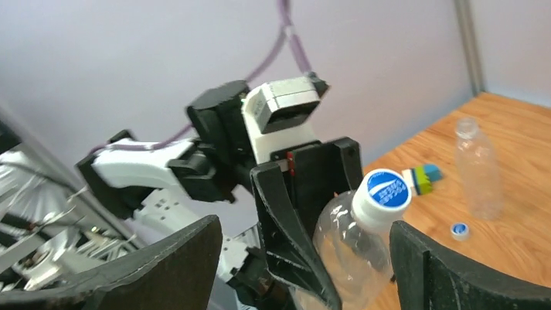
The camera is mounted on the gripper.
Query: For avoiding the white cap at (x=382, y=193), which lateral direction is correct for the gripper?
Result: left
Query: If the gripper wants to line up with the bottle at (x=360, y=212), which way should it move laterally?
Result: right
